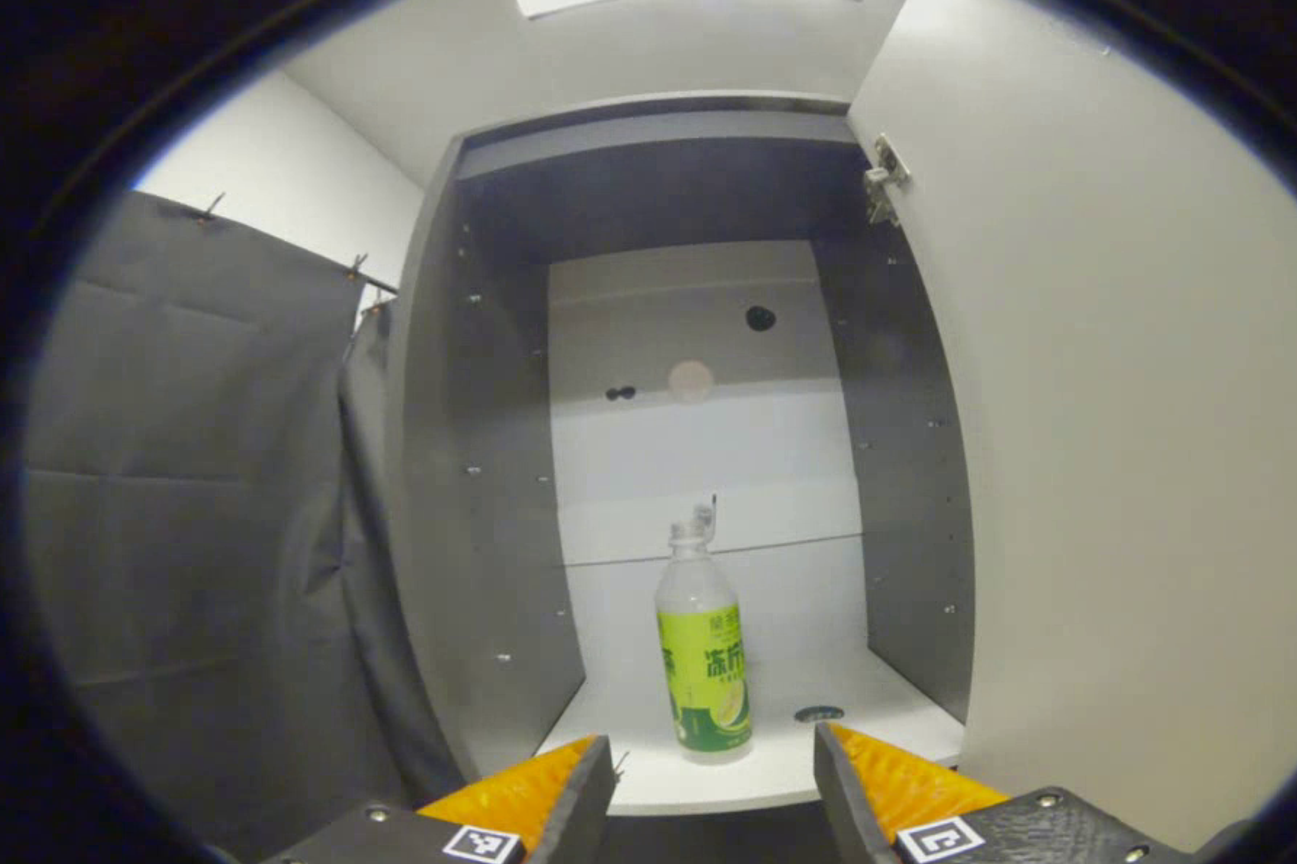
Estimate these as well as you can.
the bottle near (699,613) - width:
5.9 cm
the bottle near (699,613) z distance from camera:
32.7 cm
